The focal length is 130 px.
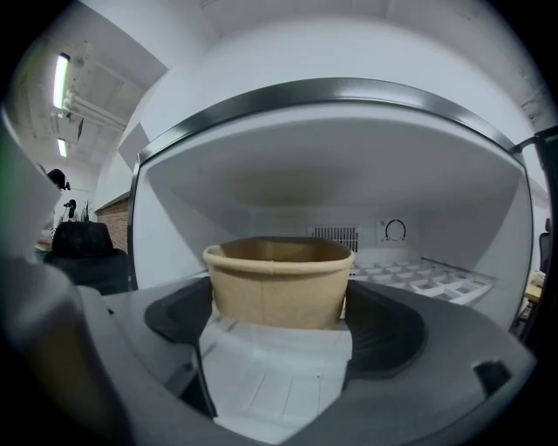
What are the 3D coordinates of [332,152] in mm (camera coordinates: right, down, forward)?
(30, -39, 67)

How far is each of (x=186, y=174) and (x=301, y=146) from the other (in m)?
0.092

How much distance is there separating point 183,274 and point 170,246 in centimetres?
3.8

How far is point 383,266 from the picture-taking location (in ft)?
0.565

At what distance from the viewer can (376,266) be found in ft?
0.586

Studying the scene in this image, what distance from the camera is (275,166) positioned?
87 millimetres

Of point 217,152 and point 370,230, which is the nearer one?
point 217,152

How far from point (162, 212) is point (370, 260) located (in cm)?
31.3

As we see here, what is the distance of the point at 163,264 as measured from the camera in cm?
10.2

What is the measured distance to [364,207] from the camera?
0.715 ft

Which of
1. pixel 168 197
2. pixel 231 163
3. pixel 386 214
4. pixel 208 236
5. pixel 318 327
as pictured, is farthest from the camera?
pixel 386 214

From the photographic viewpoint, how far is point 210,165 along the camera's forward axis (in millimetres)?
82

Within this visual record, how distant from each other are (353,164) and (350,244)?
0.188 meters

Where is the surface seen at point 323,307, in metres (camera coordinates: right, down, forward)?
(0.024, 0.047, 0.061)

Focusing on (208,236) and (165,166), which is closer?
(165,166)

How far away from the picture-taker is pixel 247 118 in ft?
0.176

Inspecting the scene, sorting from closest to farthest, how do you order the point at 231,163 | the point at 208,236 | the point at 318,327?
the point at 318,327
the point at 231,163
the point at 208,236

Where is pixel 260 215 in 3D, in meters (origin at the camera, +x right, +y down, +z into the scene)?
(-0.041, -0.009, 0.274)

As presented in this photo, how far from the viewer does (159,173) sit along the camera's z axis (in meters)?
0.085

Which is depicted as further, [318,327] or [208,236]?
[208,236]

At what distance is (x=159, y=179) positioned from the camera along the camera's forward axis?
92 mm

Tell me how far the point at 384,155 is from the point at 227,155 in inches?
3.71

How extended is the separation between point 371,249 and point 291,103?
0.840 ft
